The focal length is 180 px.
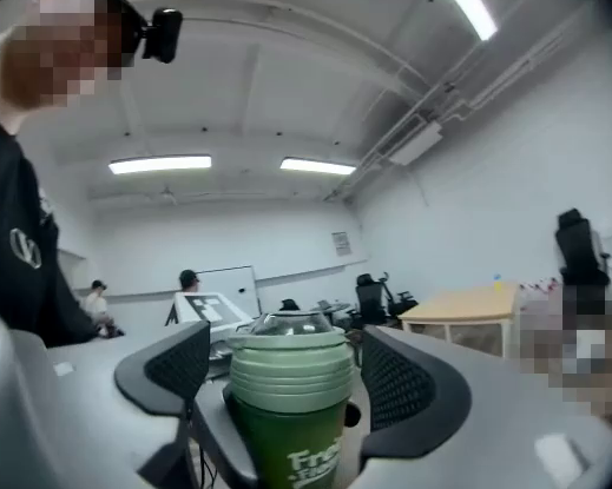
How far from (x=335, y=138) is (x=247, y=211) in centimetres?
218.6

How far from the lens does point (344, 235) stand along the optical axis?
430.3 cm

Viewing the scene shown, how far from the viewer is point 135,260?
7.513 ft

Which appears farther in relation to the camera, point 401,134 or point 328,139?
point 328,139

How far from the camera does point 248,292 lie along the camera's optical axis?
9.596 feet

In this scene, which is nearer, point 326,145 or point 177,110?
point 177,110

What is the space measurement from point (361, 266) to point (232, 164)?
11.770 ft

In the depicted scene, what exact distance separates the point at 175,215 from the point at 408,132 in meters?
4.203

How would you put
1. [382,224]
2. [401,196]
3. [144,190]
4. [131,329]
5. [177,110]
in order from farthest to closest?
[382,224]
[401,196]
[144,190]
[131,329]
[177,110]

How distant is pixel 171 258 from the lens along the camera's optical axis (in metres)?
2.604

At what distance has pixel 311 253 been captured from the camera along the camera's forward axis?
3.803 metres

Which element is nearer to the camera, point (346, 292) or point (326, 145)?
point (326, 145)

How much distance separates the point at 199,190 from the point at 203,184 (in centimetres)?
19.3

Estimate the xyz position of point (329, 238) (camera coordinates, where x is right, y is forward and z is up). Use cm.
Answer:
(54.4, 409.4, 13.6)

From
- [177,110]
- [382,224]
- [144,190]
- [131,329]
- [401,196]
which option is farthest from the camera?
[382,224]

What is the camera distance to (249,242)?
330.0cm

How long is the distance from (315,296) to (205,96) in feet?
12.500

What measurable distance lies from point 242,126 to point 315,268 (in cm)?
292.1

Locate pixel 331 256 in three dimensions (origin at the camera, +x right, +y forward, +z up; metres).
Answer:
(0.585, 3.996, -0.264)

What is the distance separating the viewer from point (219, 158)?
251.2cm

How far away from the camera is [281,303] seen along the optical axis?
10.832 ft

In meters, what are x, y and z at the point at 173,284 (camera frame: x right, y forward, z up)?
(-2.247, 2.520, -0.713)

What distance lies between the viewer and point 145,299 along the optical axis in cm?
226.2
